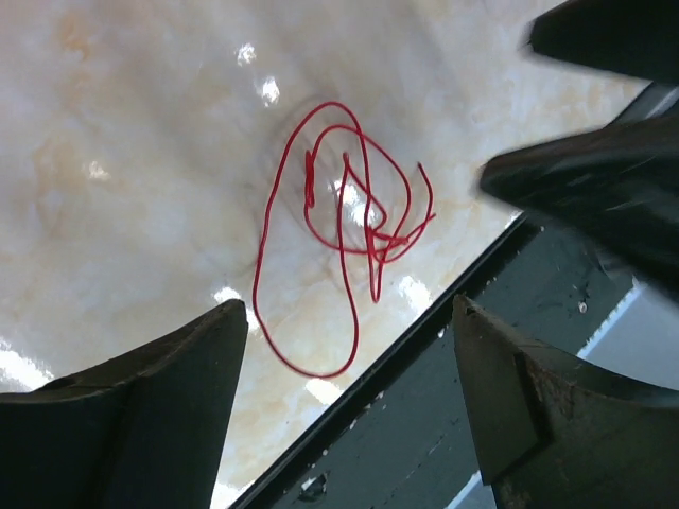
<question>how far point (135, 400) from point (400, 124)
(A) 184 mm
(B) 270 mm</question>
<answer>A</answer>
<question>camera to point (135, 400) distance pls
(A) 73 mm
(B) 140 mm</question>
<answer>A</answer>
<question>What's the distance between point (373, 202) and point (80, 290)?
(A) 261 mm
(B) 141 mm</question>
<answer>B</answer>
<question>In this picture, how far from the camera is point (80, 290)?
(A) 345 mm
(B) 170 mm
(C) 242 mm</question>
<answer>B</answer>
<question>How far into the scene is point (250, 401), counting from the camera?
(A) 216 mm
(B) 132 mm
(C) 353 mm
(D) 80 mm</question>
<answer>A</answer>
